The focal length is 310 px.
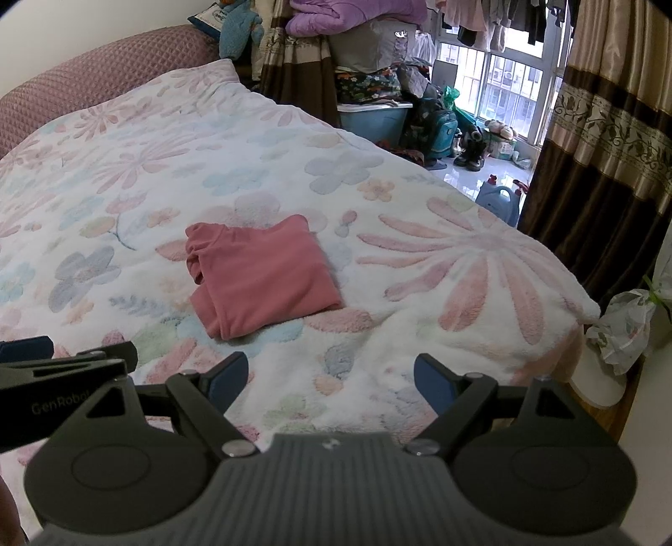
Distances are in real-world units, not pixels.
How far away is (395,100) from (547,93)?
6.139ft

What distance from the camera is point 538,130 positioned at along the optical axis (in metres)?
2.664

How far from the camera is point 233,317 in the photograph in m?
0.410

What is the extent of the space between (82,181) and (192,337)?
825 millimetres

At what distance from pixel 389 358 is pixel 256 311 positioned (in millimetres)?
188

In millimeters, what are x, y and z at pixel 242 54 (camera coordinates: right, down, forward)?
(-678, -1713, 1847)

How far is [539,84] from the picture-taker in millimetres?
2343

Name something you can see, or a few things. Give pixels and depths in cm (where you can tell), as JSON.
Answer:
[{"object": "blue storage box", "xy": [374, 118], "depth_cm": 217.4}, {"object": "white plastic bag", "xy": [630, 319]}]

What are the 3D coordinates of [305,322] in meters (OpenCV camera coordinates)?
(-0.037, 0.056, 0.425)

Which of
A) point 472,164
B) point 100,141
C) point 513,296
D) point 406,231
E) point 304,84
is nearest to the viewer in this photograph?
point 513,296

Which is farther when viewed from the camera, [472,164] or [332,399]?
[472,164]

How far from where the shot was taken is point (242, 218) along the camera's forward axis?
566 millimetres

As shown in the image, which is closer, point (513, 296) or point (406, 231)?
point (513, 296)

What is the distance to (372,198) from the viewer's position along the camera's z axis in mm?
592

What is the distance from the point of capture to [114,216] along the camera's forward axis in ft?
1.927

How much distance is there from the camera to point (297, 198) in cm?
61.4

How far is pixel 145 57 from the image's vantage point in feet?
4.630

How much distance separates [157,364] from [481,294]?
478 millimetres
